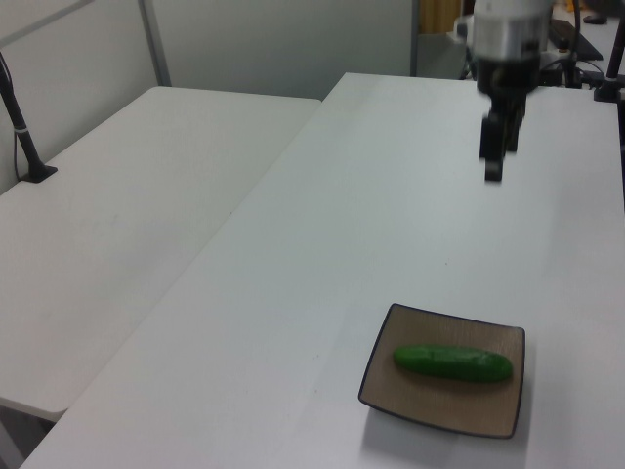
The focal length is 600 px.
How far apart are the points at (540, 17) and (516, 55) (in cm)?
4.8
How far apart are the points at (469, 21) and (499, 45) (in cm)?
6.5
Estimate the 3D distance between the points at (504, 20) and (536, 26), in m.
0.039
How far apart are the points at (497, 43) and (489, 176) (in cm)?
17.3
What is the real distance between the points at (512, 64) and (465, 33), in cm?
8.4
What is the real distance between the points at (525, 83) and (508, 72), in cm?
2.9
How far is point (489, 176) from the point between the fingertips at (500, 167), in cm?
5.8
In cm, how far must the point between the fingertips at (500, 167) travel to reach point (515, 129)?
6.0
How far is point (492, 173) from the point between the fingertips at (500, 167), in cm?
6.0
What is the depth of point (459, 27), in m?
0.780
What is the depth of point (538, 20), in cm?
68.4
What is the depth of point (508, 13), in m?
0.678
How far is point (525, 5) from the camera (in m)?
0.672
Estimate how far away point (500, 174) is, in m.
0.789
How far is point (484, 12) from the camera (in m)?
0.696
